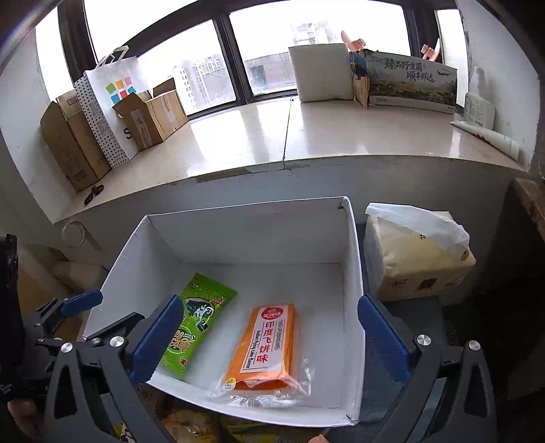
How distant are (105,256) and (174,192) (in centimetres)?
47.8

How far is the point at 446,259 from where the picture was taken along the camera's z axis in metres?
0.167

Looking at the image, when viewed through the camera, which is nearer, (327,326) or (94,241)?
(327,326)

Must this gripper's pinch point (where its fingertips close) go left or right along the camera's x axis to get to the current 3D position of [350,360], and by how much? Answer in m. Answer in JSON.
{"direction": "right", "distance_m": 0.076}

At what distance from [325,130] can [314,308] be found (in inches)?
11.54

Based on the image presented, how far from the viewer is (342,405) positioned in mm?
147

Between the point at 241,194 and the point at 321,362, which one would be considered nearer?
the point at 321,362

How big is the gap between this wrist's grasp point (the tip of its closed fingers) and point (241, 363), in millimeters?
126

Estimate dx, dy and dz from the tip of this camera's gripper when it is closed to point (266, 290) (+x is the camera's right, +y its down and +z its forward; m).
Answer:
(-0.004, 0.040, 0.157)

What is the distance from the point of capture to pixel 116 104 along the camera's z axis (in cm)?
44.7

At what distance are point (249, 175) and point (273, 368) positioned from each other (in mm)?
252

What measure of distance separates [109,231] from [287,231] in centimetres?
49.2

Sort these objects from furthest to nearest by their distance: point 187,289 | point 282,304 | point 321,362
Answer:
point 187,289
point 282,304
point 321,362

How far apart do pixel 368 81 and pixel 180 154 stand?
0.473m

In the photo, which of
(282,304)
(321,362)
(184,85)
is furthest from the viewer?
(184,85)

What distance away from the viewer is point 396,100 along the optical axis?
0.387 metres

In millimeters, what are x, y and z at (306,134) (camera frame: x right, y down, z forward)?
(67, -178, 332)

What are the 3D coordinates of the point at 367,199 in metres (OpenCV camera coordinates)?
(0.152, -0.056, 0.294)

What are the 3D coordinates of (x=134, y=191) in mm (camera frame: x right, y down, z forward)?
(-268, -89, 350)

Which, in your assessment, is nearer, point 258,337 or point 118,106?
point 258,337

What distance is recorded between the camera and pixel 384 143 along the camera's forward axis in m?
0.261

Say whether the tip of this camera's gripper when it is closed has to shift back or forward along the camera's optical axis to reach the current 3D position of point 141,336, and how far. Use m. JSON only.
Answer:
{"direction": "back", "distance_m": 0.061}

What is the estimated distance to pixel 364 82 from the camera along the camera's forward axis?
35.8 cm

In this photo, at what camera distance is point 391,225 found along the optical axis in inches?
8.26

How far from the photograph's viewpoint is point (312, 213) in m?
0.229

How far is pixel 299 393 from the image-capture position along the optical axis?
0.184m

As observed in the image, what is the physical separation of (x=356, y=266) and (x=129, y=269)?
28.2 cm
